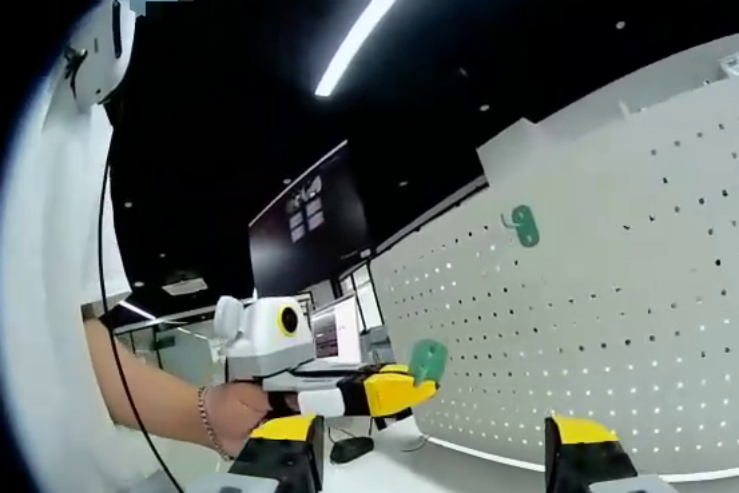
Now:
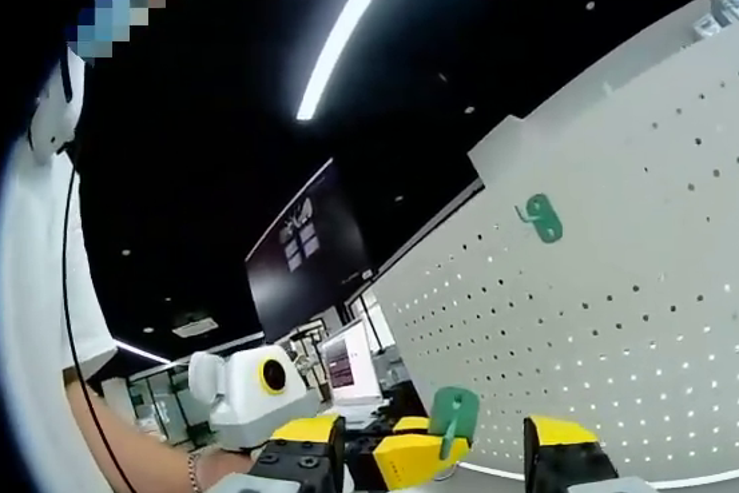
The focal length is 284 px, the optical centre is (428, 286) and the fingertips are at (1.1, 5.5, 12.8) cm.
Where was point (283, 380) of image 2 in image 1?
[296, 325]
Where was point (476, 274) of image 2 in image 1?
[463, 265]
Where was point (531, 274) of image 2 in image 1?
[511, 270]
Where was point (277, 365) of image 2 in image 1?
[292, 313]
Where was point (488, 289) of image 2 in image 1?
[472, 279]
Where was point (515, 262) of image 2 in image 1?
[498, 259]
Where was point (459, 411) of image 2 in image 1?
[432, 359]
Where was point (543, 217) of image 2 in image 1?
[525, 225]
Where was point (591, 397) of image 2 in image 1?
[559, 383]
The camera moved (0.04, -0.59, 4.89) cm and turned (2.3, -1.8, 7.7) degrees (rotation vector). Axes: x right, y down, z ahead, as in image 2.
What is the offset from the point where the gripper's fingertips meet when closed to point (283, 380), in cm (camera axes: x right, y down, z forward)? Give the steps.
In image 1: (296, 325)
Lens distortion: too large to triangulate
Estimated depth ≈ 15.4 cm
Right of the camera ≈ -9.1 cm
Down from the camera ≈ 5.9 cm
Offset = (right, down, depth) - fingertips = (-9.1, 5.9, 15.4) - (1.1, 5.5, 12.8) = (-10.2, 0.4, 2.6) cm
Is that point where the fingertips would close? no
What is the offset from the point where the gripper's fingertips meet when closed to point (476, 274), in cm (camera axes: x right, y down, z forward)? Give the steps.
In image 1: (463, 265)
Lens distortion: small
With the camera's turn undone = (463, 265) rotated by (-2.3, 1.8, -7.7) degrees = (470, 271)
Shift in x = 470 - 476 = -6 px, too small to triangulate
Estimated depth ≈ 31.2 cm
Right of the camera = (x - centre x) · depth / focal length = (476 - 428) · 31.2 / 284 = 5.3 cm
Down from the camera = (y - centre y) · depth / focal length = (274 - 286) · 31.2 / 284 = -1.3 cm
Offset = (right, down, depth) - fingertips = (5.3, -1.3, 31.2) - (1.1, 5.5, 12.8) = (4.2, -6.8, 18.4) cm
Is that point where the fingertips would close? no
